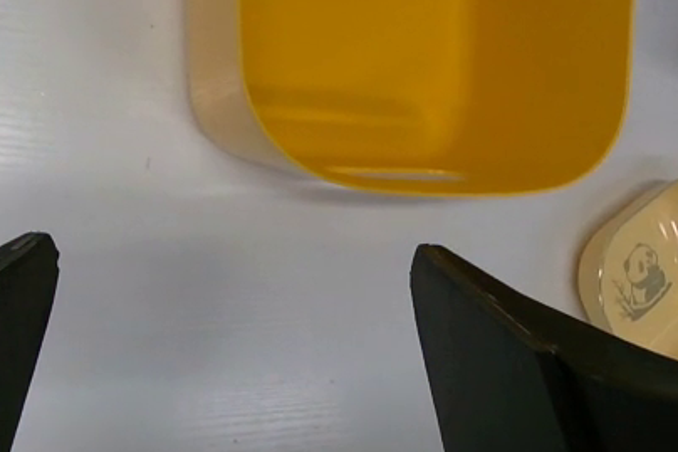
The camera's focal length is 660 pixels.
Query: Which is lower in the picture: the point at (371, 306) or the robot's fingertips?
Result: In the picture, the point at (371, 306) appears lower than the robot's fingertips.
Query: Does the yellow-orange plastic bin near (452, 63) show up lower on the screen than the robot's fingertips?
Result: No.
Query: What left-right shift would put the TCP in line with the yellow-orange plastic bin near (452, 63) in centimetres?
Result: 12.8cm to the right or so.
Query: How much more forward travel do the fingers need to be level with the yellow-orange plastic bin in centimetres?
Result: The yellow-orange plastic bin is 24.2cm ahead.
